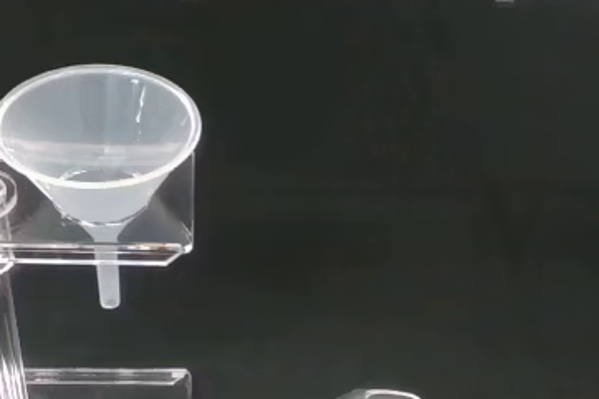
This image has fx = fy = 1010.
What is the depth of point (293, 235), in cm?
72.7
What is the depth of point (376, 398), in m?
0.593
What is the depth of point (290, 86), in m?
0.868
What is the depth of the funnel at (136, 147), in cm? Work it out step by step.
Actual size ≈ 7.5 cm
Opposite edges: (55, 204), (195, 107)
Apparent size = sqrt((195 - 55)^2 + (204 - 107)^2) = 170 px
Distance = focal length * actual size / apparent size = 1010 * 7.5 / 170 = 44.6 cm
